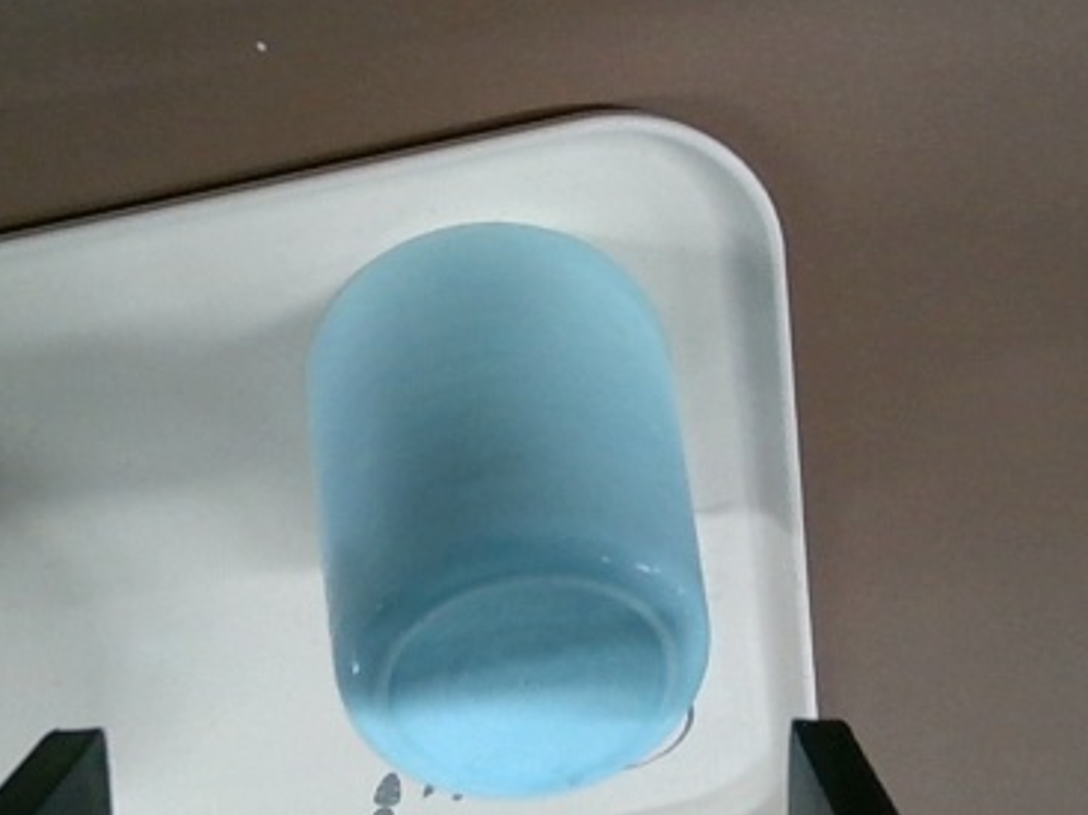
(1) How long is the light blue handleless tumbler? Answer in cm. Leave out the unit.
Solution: 10.3
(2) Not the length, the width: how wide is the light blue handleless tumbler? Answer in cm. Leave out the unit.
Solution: 5.9
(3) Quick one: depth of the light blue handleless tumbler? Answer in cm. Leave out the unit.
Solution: 16.0
